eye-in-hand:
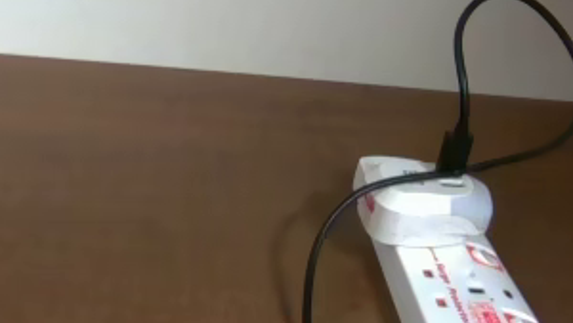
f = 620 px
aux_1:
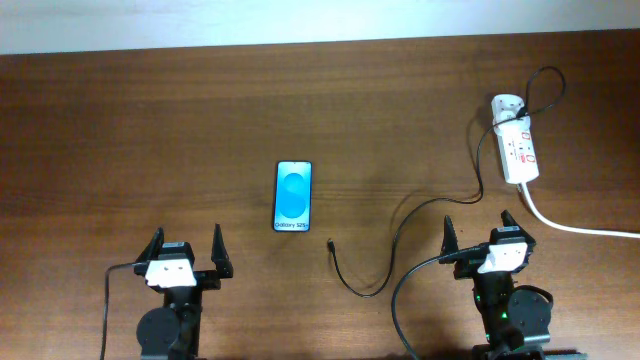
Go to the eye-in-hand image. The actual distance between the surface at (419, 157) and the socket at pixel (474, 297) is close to 19.8 centimeters.
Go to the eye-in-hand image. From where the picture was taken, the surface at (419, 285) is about 35.5 centimeters away.
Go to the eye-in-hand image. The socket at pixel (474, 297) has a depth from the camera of 35.5 centimeters.
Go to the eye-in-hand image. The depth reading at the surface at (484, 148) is 57.2 centimeters.
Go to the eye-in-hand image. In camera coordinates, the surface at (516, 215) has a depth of 48.8 centimeters.
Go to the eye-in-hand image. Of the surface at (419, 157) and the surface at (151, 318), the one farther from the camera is the surface at (419, 157).
